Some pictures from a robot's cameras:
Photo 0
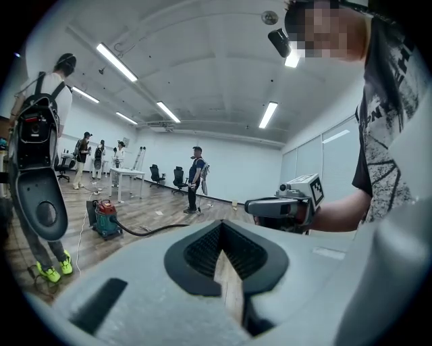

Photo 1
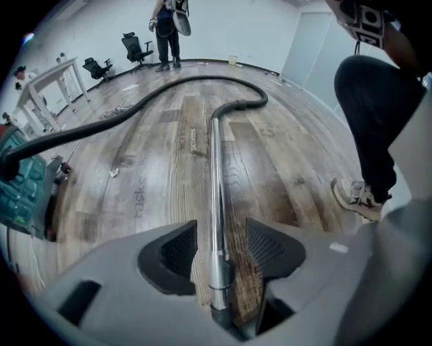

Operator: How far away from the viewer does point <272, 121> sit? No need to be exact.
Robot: 0.4 m
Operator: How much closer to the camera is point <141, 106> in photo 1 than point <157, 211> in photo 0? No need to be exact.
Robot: 1.7 m
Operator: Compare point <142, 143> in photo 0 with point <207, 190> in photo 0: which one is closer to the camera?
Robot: Point <207, 190> in photo 0
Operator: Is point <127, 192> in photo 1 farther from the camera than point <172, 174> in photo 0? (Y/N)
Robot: N
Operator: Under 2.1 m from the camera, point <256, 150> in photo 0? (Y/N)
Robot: N
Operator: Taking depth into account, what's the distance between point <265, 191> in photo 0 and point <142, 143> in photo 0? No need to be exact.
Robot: 7.0 m
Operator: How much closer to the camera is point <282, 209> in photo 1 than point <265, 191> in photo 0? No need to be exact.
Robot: 3.8 m
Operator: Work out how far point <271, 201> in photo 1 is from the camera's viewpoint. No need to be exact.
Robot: 0.2 m
